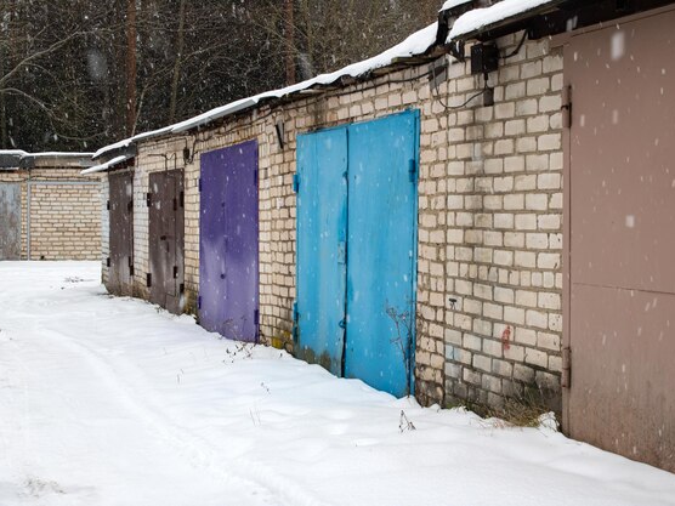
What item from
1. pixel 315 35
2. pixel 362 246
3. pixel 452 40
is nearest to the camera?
pixel 452 40

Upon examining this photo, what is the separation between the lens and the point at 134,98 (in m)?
26.4

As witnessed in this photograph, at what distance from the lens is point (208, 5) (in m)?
27.5

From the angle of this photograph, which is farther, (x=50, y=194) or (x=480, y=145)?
(x=50, y=194)

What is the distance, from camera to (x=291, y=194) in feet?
28.2

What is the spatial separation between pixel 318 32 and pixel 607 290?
19.5 meters

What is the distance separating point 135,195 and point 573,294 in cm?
1107

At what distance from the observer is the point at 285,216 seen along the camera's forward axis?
873 cm

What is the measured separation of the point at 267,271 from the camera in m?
9.17

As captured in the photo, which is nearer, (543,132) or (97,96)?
(543,132)

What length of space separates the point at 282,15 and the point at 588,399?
20598 millimetres

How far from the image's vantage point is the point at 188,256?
39.1 ft

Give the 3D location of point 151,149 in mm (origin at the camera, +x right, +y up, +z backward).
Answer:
(-2957, 1638, -13739)

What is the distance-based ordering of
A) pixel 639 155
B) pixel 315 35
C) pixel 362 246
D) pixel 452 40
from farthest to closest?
pixel 315 35, pixel 362 246, pixel 452 40, pixel 639 155

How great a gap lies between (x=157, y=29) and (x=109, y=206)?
37.2 ft

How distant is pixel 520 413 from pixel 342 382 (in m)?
2.20

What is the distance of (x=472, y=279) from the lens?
19.2 ft

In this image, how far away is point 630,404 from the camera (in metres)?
4.54

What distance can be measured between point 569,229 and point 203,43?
2433 centimetres

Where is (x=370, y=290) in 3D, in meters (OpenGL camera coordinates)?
(0.27, -0.31, -7.03)

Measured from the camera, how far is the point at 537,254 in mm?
5237

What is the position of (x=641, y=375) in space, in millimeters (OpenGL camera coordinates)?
(1570, -633, -4458)
